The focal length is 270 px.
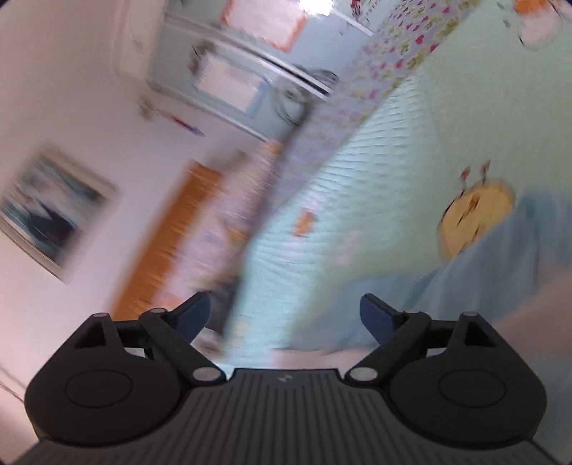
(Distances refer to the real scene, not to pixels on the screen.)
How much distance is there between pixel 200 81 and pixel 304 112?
0.982 m

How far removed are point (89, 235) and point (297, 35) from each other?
6.560 feet

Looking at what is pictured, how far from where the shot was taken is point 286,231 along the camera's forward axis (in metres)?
0.582

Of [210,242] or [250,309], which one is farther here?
[210,242]

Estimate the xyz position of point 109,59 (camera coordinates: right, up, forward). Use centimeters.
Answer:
(-178.6, 175.3, 181.9)

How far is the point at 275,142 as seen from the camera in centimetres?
140.6

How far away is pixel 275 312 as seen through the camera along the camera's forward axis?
412 millimetres

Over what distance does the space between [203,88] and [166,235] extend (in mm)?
1453

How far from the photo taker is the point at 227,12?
4.916 feet

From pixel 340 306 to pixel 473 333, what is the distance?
188 millimetres

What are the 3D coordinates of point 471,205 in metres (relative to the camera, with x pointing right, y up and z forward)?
(0.128, 0.019, 0.154)

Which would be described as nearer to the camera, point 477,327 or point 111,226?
point 477,327

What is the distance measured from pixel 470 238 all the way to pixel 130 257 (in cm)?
171.5

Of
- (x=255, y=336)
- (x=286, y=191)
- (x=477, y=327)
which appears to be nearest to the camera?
(x=477, y=327)

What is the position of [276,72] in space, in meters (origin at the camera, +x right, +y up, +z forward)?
(-0.086, 1.278, 1.856)

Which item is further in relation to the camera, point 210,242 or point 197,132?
point 197,132

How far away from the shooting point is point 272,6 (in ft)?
4.651

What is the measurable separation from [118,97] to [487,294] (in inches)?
106.64

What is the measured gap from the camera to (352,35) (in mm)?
1479

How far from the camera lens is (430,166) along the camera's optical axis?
8.48 inches

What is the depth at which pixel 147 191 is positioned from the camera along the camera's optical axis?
1688 millimetres

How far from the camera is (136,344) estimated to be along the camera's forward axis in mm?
76

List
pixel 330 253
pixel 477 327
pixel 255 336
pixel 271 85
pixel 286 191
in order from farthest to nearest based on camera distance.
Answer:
pixel 271 85
pixel 286 191
pixel 255 336
pixel 330 253
pixel 477 327
